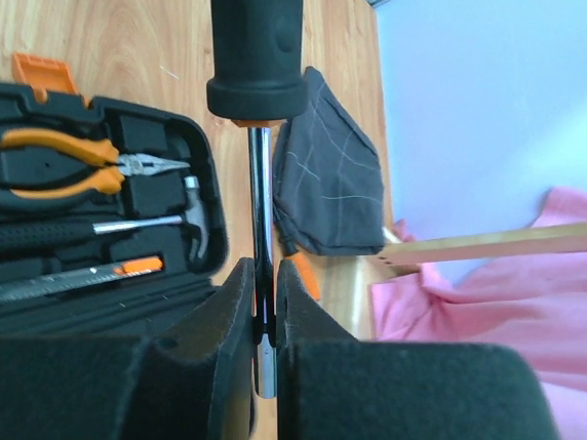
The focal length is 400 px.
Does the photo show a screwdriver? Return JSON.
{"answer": true}
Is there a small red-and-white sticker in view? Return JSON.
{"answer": false}
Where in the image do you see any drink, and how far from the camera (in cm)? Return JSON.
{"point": null, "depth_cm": null}
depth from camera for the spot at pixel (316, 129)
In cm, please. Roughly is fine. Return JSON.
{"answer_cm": 54}
